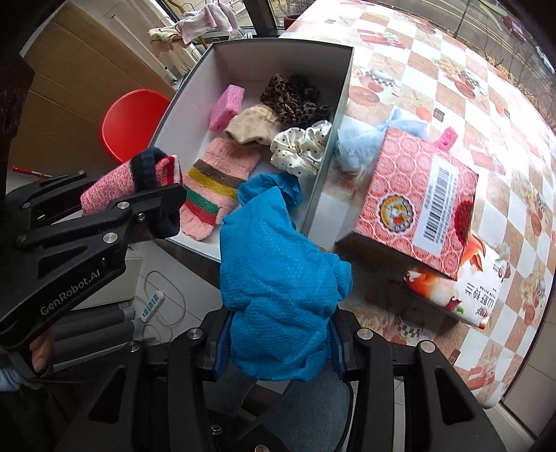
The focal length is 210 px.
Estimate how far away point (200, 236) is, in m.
0.253
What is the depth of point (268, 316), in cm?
6.7
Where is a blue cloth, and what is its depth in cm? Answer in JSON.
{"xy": [284, 288], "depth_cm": 6.7}
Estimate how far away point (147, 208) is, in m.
0.101
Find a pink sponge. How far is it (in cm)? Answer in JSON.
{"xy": [228, 104], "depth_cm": 22.9}
